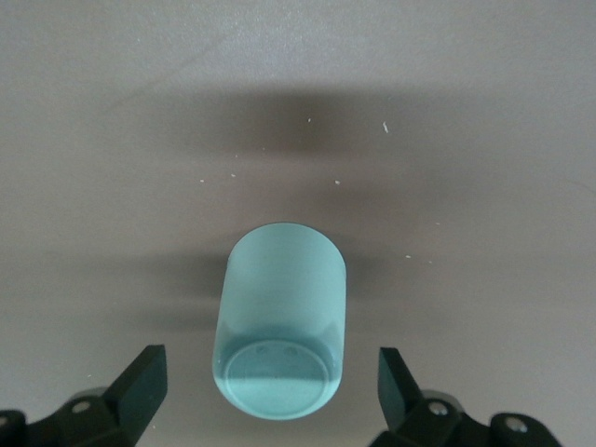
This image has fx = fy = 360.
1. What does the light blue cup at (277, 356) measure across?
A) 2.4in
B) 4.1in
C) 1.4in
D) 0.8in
A) 2.4in
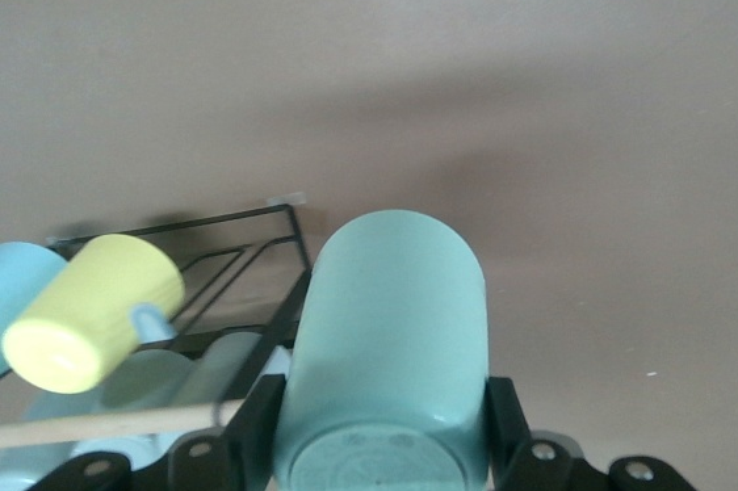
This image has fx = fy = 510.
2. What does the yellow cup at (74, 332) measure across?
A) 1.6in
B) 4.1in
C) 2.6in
C) 2.6in
